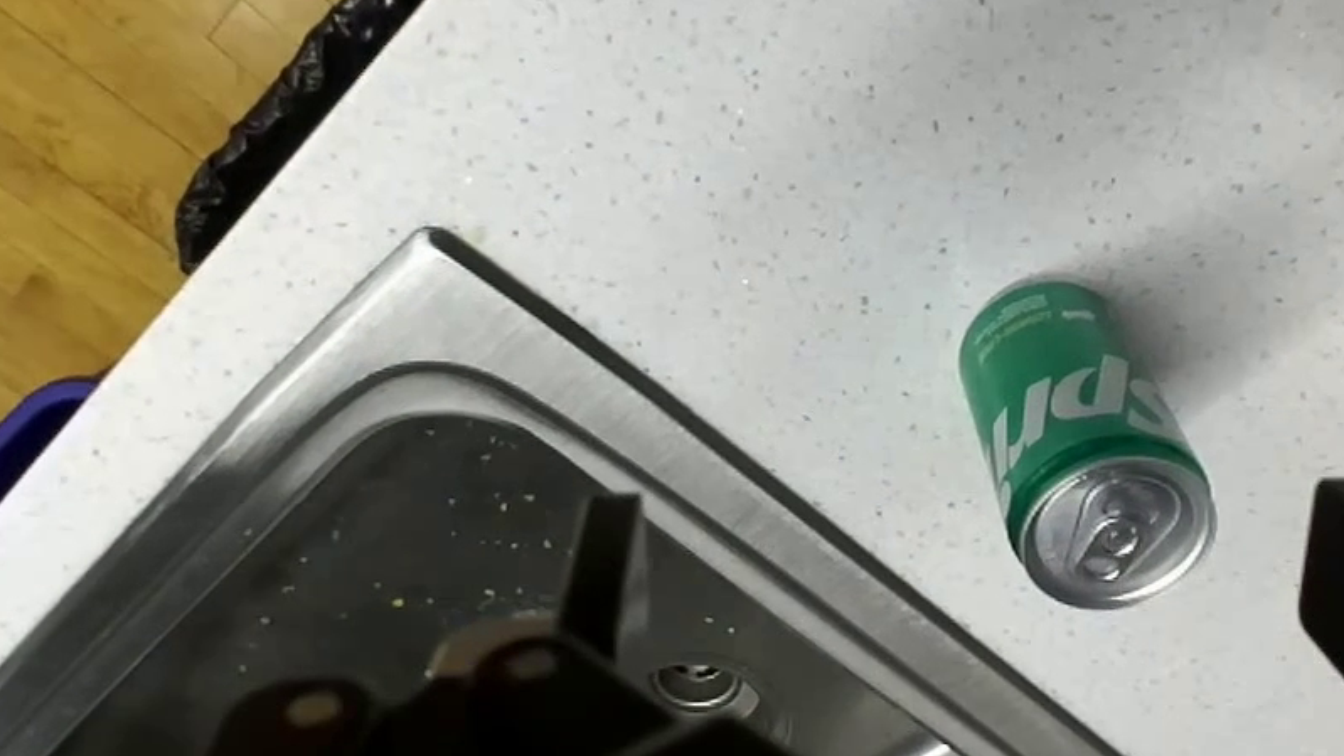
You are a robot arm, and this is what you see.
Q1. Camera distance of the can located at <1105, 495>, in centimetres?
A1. It's roughly 35 centimetres from the lens.

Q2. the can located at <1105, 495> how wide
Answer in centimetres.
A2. Roughly 6 centimetres.

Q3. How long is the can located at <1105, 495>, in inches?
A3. About 4 inches, I think.

